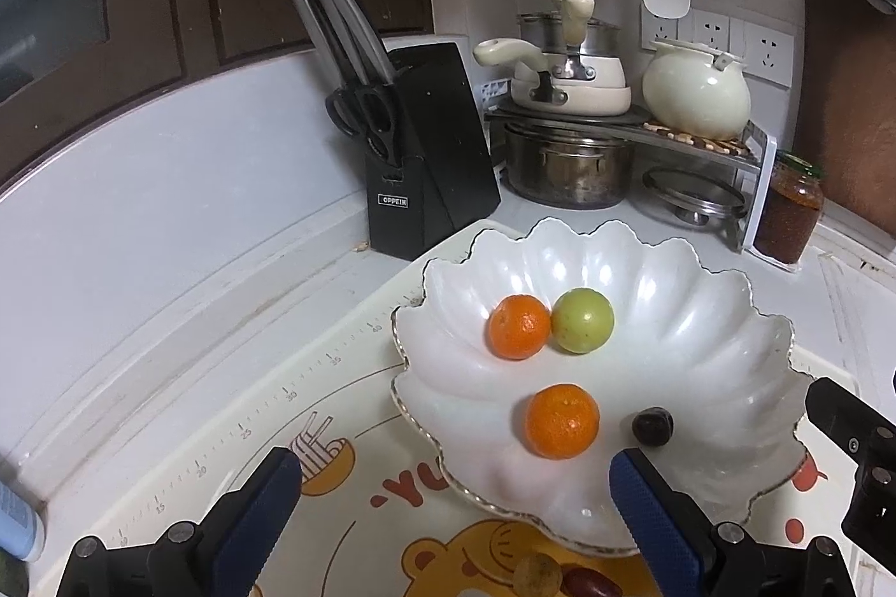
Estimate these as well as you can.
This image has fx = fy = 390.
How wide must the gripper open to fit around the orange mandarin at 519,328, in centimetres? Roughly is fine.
5 centimetres.

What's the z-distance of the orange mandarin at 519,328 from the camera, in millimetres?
275 millimetres.

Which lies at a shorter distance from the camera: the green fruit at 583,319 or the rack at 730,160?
The green fruit.

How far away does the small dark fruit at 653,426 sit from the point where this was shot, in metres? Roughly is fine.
0.22 metres.

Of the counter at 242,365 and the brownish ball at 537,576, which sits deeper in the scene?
The counter.

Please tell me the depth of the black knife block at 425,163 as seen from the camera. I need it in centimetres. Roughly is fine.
36 centimetres.

